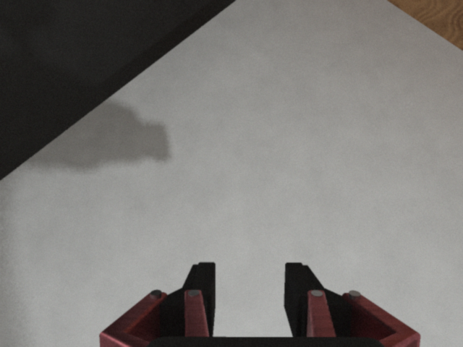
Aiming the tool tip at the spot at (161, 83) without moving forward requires 4.6 inches to the left and 5.5 inches up.
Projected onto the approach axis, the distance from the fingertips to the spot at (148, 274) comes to 8.8 inches.
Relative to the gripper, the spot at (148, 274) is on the left.
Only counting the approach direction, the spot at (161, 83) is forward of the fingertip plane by 14.2 inches.
